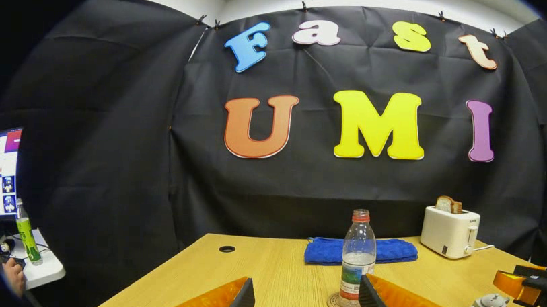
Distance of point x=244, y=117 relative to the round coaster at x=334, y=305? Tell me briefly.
My estimate is 30.6 inches.
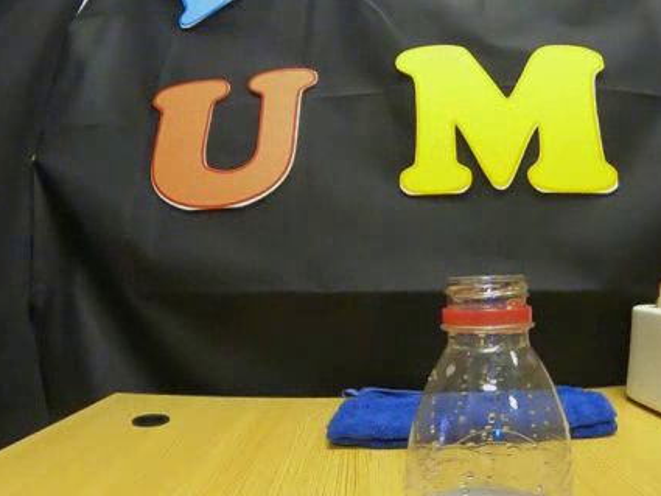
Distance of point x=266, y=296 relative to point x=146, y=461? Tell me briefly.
My estimate is 13.9 inches.
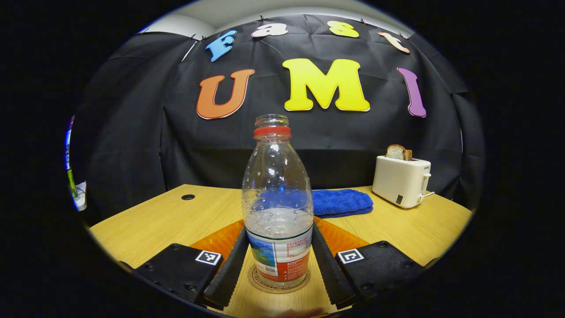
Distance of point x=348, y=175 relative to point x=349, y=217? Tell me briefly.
My estimate is 9.3 inches.
